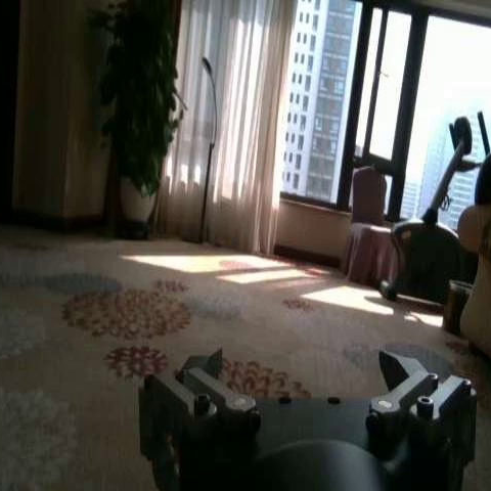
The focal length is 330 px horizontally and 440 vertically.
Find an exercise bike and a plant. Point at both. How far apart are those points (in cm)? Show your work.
Exercise bike: pixel (431, 251), depth ~ 288.2 cm
Plant: pixel (138, 81), depth ~ 281.5 cm
Gap across the image ~ 274.5 cm
Depth gap = 288.2 - 281.5 = 6.7 cm
Distance = sqrt(gap across the image**2 + depth gap**2) = sqrt(274.5**2 + 6.7**2) = 274.6 cm
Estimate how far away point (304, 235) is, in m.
3.724
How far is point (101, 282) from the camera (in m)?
1.859
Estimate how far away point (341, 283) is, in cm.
297.5
